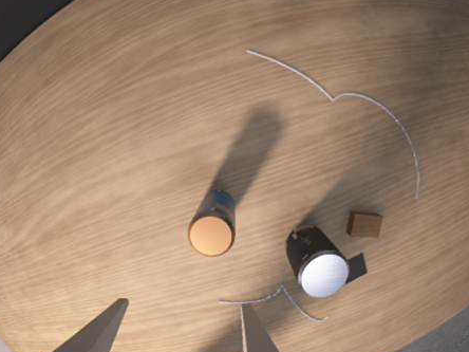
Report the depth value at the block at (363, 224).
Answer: 38 cm.
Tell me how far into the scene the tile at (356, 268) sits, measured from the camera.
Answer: 41 cm.
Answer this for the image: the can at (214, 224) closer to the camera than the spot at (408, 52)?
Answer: Yes.
